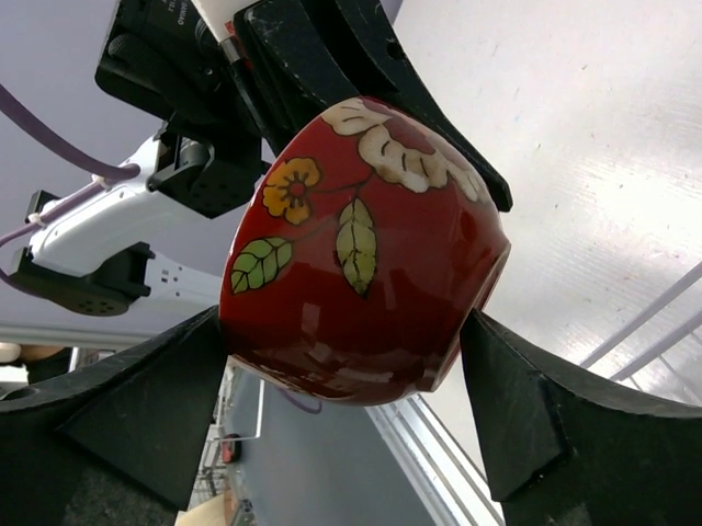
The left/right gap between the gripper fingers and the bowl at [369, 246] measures 8 mm right.
